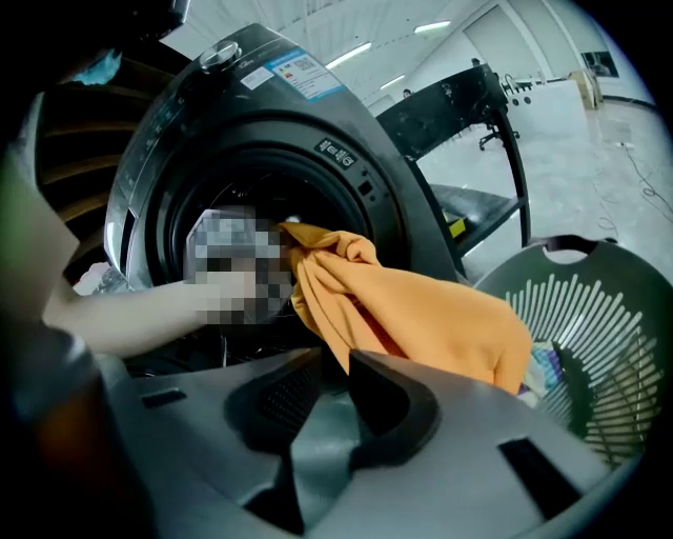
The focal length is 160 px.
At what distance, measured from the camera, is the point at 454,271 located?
13.15 inches

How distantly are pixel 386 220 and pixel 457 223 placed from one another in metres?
0.48

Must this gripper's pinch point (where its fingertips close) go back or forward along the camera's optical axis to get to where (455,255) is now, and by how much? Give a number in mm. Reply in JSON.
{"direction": "forward", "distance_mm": 394}

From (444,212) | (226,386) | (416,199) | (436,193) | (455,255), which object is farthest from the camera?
(436,193)

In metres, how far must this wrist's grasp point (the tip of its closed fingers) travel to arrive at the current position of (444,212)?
0.86

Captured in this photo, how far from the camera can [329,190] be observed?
21.7 centimetres

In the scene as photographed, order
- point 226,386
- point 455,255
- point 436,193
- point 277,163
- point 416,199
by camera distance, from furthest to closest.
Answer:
1. point 436,193
2. point 455,255
3. point 416,199
4. point 277,163
5. point 226,386

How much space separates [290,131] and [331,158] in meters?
0.07

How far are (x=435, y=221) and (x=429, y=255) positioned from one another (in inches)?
2.66

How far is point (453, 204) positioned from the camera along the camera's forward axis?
0.67 m

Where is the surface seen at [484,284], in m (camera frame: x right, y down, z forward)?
(0.176, 0.018, 0.153)

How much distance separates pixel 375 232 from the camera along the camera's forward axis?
0.837 feet

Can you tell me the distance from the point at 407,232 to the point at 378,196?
0.08 m

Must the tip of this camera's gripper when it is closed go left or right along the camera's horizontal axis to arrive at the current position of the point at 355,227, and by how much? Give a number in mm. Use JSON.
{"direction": "right", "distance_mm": 33}

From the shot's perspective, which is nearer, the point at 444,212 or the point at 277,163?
the point at 277,163

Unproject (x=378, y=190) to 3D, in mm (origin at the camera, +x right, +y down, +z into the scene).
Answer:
(59, -123, 225)

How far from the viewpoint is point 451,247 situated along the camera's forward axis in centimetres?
48.7

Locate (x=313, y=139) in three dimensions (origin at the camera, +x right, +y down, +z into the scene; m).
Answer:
(-0.036, -0.179, 0.179)

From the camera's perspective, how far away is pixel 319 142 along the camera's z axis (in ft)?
0.60

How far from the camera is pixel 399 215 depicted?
24.6 cm

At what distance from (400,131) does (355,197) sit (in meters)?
0.26

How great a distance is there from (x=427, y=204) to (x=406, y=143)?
0.662 ft

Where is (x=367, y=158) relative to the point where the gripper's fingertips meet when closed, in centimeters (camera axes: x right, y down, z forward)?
(4.7, -21.5, 9.3)

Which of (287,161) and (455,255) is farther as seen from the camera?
(455,255)

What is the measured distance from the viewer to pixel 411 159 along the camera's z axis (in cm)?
33.2

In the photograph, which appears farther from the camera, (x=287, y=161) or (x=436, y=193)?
(x=436, y=193)

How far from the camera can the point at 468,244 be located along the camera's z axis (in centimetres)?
48.6
